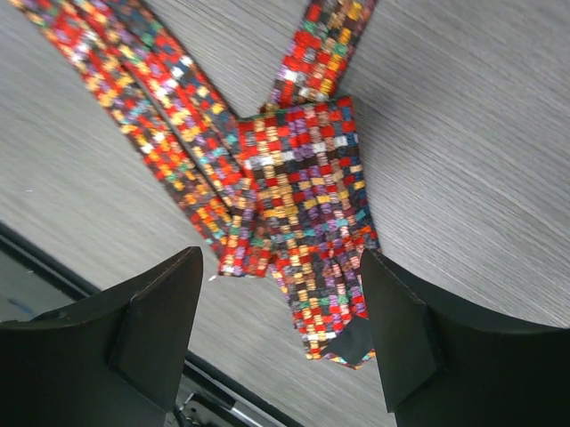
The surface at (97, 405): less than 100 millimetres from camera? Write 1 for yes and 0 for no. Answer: 1
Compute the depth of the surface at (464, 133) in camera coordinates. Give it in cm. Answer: 20.9 centimetres
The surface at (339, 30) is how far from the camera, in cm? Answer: 19.8 centimetres
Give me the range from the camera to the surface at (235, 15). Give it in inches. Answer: 8.5 inches
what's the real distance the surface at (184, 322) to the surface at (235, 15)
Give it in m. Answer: 0.188 metres
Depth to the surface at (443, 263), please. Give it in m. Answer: 0.244 metres
